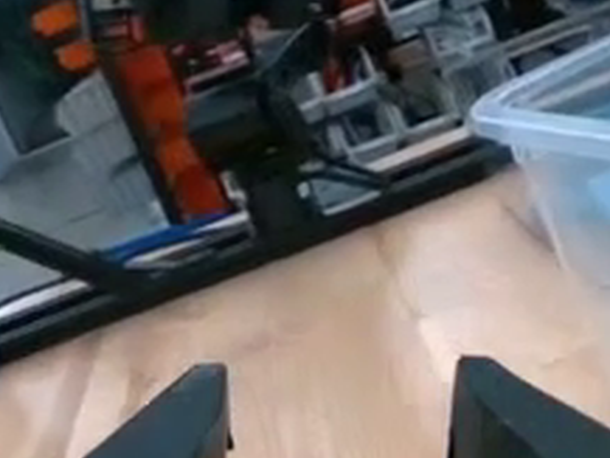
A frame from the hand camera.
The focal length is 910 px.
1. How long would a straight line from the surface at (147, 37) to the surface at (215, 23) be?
4.7 cm
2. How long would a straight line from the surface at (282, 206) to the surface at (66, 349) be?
21.9 cm
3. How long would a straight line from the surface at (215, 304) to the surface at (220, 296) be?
1.1 cm
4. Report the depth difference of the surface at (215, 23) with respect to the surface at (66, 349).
-18.8 cm
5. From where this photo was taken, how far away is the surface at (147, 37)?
57.8 cm
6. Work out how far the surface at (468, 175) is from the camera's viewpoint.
75.0 cm
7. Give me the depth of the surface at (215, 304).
71.9 cm
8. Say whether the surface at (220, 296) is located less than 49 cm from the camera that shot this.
nope
